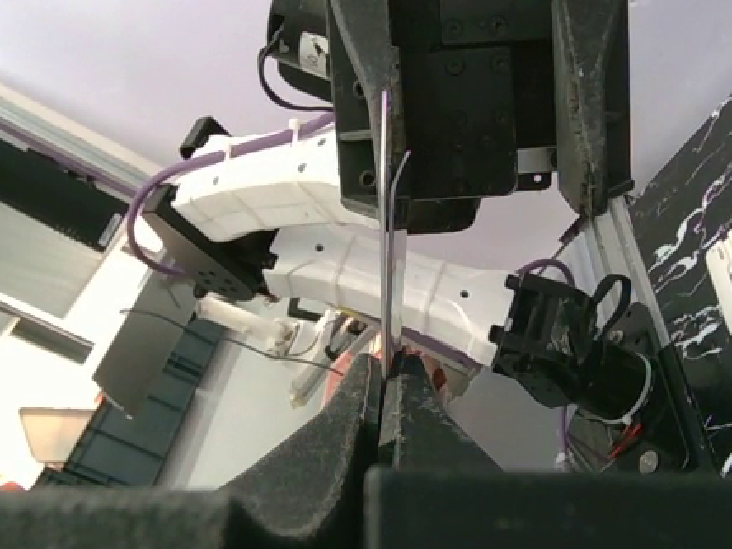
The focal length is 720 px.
range to the spot at (x=444, y=340): 0.57 metres.
range to the spot at (x=30, y=378): 2.91 metres.
range to the spot at (x=442, y=434): 0.09 metres.
range to the spot at (x=106, y=310): 3.23 metres.
range to the spot at (x=693, y=256): 0.62 metres.
range to the spot at (x=81, y=340): 3.09 metres.
the spot at (x=88, y=338) range from camera: 3.11 metres.
